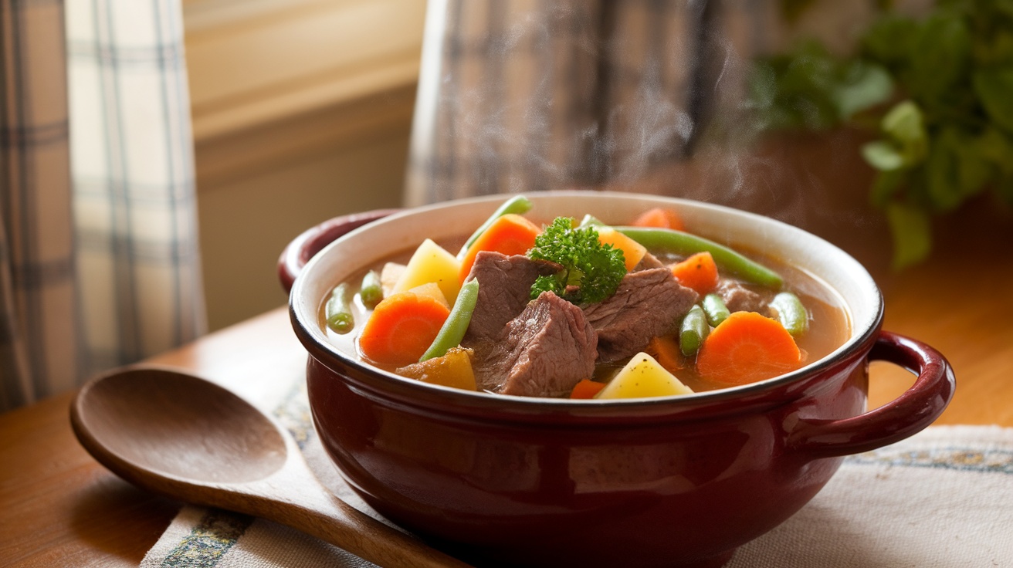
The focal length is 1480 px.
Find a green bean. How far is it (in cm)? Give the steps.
Position in the image: (703, 245)
Edges: (616, 227), (782, 279)
Apparent span = √((782 − 616)² + (279 − 227)²) = 174 px
Physical span ≈ 6.0 cm
Depth = focal length × physical span / apparent span = 1480 × 6.0 / 174 = 51.0 cm
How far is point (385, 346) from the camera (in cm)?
44.9
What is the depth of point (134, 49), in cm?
66.4
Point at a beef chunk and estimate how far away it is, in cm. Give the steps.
Position in the image: (538, 350)
Edges: (476, 379), (591, 327)
Apparent span = √((591 − 476)² + (379 − 327)²) = 126 px
Physical span ≈ 3.7 cm
Depth = focal length × physical span / apparent span = 1480 × 3.7 / 126 = 43.5 cm
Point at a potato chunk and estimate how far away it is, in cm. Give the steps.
Position in the image: (643, 380)
Edges: (601, 389), (688, 387)
Apparent span = √((688 − 601)² + (389 − 387)²) = 87 px
Physical span ≈ 2.4 cm
Depth = focal length × physical span / apparent span = 1480 × 2.4 / 87 = 40.8 cm
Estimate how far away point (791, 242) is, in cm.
49.7
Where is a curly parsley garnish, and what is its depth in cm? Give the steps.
Position in the image: (577, 263)
Edges: (536, 238), (618, 286)
Apparent span = √((618 − 536)² + (286 − 238)²) = 95 px
Physical span ≈ 3.0 cm
Depth = focal length × physical span / apparent span = 1480 × 3.0 / 95 = 46.7 cm
